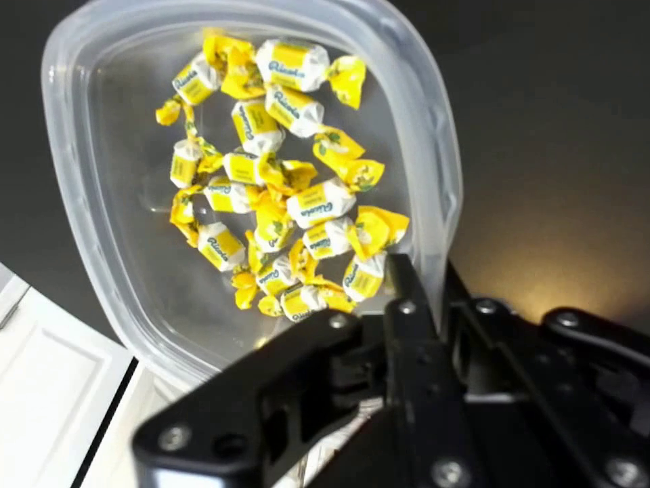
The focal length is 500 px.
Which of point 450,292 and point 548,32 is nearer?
point 450,292

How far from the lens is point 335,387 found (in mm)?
122

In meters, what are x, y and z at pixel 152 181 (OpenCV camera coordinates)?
(-0.081, -0.030, 0.236)

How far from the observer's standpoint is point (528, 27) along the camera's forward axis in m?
0.262

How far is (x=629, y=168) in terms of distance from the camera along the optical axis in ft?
0.997

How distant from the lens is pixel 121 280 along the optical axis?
0.769 ft

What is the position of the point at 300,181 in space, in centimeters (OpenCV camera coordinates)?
(-1.0, -2.6, 20.7)

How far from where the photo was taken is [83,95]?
0.668 feet

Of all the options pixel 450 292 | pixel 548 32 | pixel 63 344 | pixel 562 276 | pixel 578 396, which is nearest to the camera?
pixel 578 396

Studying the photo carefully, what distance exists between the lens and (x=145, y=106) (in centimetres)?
21.7

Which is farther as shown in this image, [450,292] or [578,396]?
[450,292]

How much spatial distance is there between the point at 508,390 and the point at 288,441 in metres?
0.047

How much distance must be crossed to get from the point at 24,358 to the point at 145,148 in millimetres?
2069

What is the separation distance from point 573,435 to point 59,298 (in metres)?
0.615

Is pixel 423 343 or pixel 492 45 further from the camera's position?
pixel 492 45

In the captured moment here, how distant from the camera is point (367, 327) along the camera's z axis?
0.422 ft

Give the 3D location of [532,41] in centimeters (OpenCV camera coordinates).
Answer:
(11.2, -10.9, 26.6)

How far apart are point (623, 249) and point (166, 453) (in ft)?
1.176

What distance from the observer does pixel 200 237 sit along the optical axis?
230 millimetres

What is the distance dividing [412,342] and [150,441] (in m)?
0.054

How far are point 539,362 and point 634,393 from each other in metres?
0.028

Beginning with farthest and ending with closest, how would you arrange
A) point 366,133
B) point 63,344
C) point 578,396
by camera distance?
point 63,344, point 366,133, point 578,396

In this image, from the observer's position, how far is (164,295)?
0.246 metres
